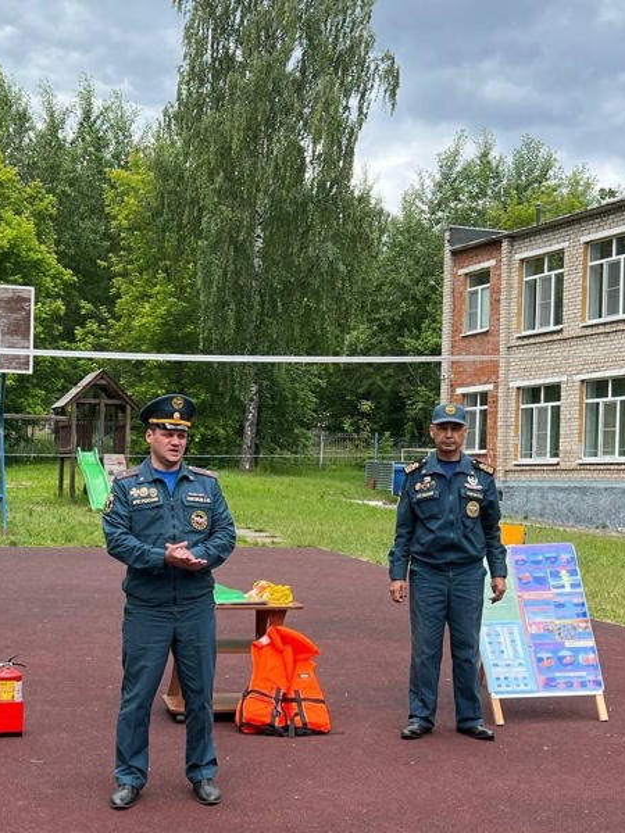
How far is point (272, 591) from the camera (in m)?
7.125
